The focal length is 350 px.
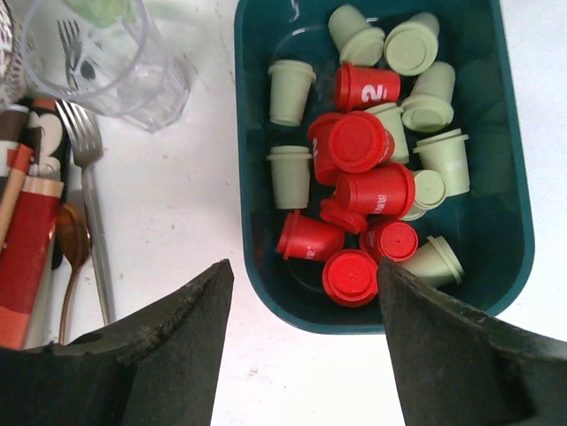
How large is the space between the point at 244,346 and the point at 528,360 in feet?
0.792

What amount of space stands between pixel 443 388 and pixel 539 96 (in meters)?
0.273

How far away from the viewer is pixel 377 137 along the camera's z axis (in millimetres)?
201

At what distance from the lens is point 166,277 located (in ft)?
0.925

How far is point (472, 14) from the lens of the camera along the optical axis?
225 millimetres

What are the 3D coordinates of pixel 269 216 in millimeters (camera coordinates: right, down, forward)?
(-10, 2, 253)

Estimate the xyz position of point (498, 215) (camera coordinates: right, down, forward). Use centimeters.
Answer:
(13.3, 0.0, 21.4)

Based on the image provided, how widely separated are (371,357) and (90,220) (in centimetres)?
24.8

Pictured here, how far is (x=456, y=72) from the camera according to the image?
25.2 centimetres

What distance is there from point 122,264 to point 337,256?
7.12 inches

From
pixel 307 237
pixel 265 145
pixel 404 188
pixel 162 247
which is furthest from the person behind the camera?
pixel 162 247

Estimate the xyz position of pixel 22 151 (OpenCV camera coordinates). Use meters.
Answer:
(-0.216, -0.052, 0.283)

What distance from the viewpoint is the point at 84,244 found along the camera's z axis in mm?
282

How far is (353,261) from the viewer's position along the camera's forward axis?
0.722 feet

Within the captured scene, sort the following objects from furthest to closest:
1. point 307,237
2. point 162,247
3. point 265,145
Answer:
point 162,247
point 265,145
point 307,237

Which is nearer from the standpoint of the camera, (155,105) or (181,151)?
(155,105)

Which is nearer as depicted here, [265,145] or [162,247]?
[265,145]

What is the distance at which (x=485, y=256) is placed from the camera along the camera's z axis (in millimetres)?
226

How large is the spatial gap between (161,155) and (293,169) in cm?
12.2

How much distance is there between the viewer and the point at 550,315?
0.804 ft

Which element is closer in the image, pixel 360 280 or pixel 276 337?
pixel 360 280

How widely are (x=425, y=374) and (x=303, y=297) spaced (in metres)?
0.157

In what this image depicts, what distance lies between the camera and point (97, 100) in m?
0.214
